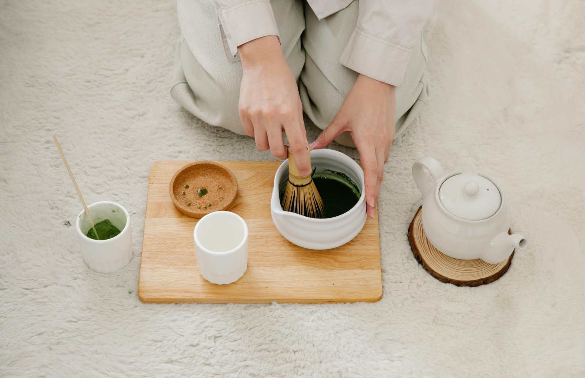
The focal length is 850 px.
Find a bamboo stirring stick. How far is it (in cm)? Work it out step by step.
Location: (75, 184)
Edges: (54, 134), (98, 239)
Apparent size = √((98 - 54)² + (239 - 134)²) = 114 px
Actual size ≈ 13.8 cm
Depth = focal length × actual size / apparent size = 850 × 13.8 / 114 = 102.9 cm
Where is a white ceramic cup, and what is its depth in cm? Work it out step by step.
Location: (221, 247)
Edges: (220, 211), (222, 284)
Apparent size = √((222 - 220)² + (284 - 211)²) = 73 px
Actual size ≈ 9.5 cm
Depth = focal length × actual size / apparent size = 850 × 9.5 / 73 = 110.6 cm
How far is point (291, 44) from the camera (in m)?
1.24
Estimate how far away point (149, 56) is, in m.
1.42
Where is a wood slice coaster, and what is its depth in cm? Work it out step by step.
Location: (449, 263)
Edges: (408, 240), (495, 280)
Apparent size = √((495 - 408)² + (280 - 240)²) = 96 px
Actual size ≈ 13.0 cm
Depth = focal length × actual size / apparent size = 850 × 13.0 / 96 = 115.1 cm
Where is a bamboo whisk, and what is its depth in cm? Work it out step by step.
Location: (302, 192)
Edges: (289, 150), (309, 217)
Apparent size = √((309 - 289)² + (217 - 150)²) = 70 px
Actual size ≈ 9.2 cm
Depth = focal length × actual size / apparent size = 850 × 9.2 / 70 = 111.7 cm
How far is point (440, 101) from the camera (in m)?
1.37
